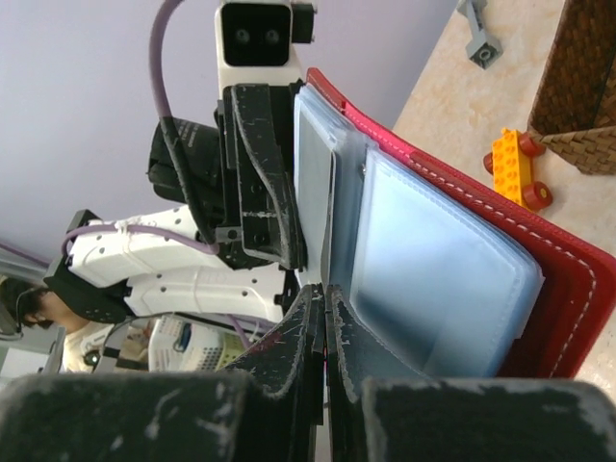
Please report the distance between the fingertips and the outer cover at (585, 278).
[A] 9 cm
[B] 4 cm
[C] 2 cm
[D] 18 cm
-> A
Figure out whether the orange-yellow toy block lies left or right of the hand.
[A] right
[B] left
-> A
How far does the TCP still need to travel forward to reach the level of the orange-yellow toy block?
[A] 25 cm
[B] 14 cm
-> A
